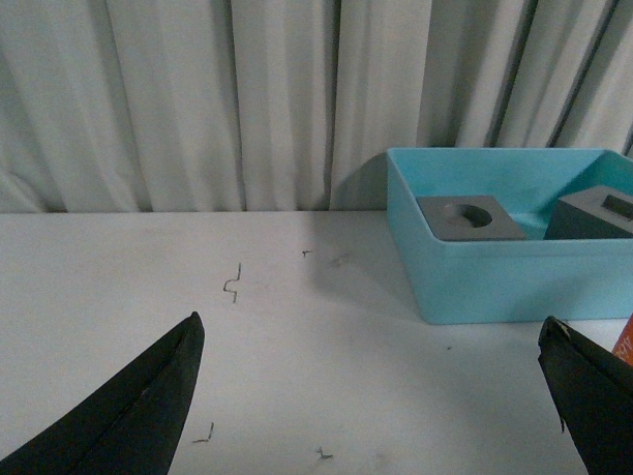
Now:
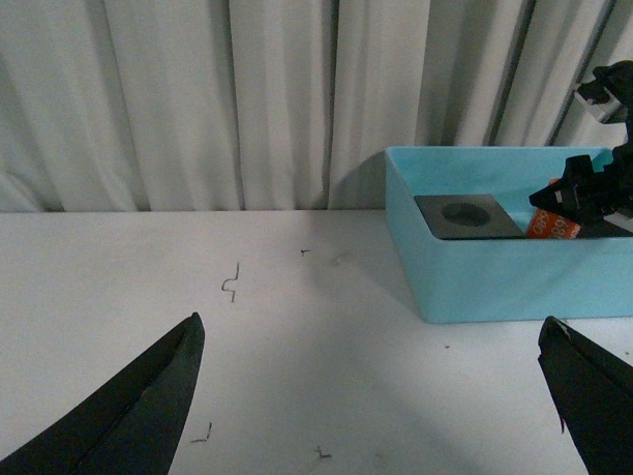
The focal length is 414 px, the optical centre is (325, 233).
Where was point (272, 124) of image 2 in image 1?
[274, 125]
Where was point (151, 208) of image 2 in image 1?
[153, 209]
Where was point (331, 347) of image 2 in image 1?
[332, 347]
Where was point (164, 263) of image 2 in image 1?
[166, 263]
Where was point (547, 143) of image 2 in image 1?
[548, 145]
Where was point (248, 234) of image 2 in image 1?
[250, 235]
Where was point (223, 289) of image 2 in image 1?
[225, 289]
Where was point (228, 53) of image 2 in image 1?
[230, 54]
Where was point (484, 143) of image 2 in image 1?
[485, 145]
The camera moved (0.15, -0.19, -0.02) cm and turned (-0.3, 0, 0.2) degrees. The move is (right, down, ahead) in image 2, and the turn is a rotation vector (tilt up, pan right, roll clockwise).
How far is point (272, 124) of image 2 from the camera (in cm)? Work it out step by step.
In image 1: (274, 125)
Lens distortion: small
Corrected for the turn = (274, 125) rotated by (0.3, 0, -0.2) degrees = (274, 123)
Disparity in x = 274 - 272 = 2 px, too small to triangulate
Depth by eye ~ 52.8 cm
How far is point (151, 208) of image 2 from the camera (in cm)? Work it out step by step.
In image 1: (153, 209)
Lens distortion: small
Corrected for the turn = (153, 209) rotated by (0.3, 0, -0.2) degrees = (153, 207)
Disparity in x = 153 - 151 = 2 px, too small to triangulate
Depth by eye ~ 60.2 cm
